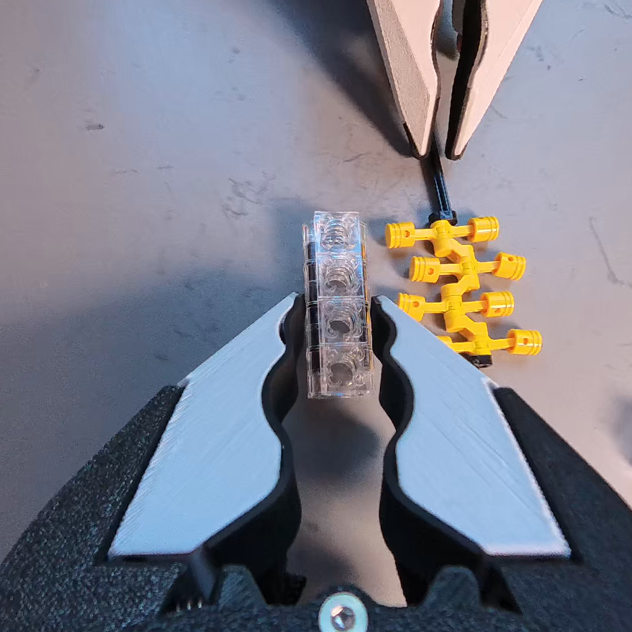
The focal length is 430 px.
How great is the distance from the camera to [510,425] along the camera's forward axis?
0.268ft

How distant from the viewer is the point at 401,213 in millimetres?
178

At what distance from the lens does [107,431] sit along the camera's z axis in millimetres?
148

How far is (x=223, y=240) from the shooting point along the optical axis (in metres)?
0.171

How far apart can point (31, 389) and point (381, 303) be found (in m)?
0.122

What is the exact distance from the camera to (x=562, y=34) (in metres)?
0.212

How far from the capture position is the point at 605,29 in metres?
0.214

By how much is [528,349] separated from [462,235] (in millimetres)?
52

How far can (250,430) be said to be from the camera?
0.084 meters

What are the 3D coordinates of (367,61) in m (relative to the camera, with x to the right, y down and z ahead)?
(0.024, -0.113, 0.201)

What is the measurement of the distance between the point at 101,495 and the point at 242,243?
115 millimetres

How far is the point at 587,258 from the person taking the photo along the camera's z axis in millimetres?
176

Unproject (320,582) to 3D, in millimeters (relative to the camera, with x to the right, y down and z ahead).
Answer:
(2, 89, 135)

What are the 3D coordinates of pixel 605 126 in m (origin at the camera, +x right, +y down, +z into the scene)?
(0.136, -0.086, 0.197)

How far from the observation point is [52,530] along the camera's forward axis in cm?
6.6
